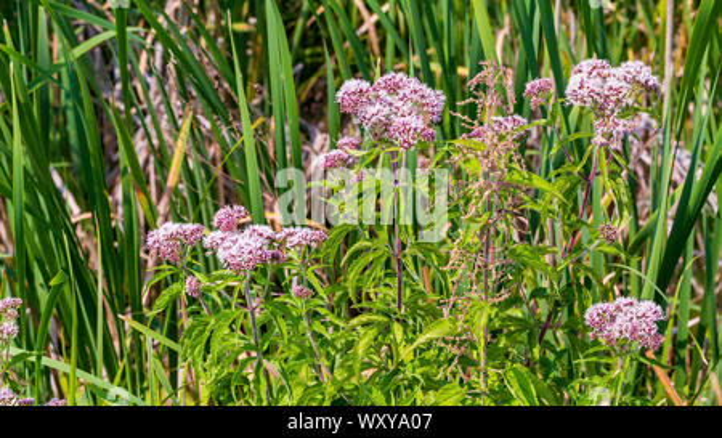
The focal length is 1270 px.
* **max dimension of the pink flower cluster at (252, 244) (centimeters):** 10
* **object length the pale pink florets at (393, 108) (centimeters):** 9
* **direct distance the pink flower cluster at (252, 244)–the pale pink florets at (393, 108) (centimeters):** 16
